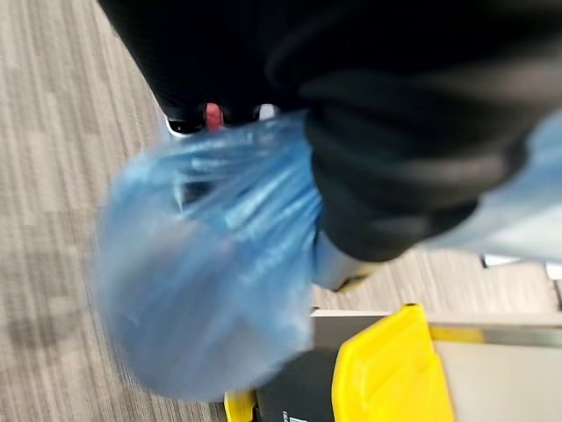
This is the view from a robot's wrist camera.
**What depth would a depth sensor at the camera report for point (454, 402) in cm? Digits only.**
61.3

**From the camera, how far is point (161, 312) in cm? Digits only.**
9.7

**Which one is more distant from the lens: point (168, 265) or point (132, 93)?**
point (132, 93)

**In terms of distance to the camera, which is greater: point (521, 232) or point (11, 384)?**
point (11, 384)

**Depth of point (6, 272) from the viewer in cm? Digits only.**
46.8

**Tell me how far it is between point (11, 384) and point (521, 232). In cm, please. Digits only.**
69.0

**Could you tell me how far apart point (132, 93) and point (454, 402) really are in cm? Digits only.**
102.7

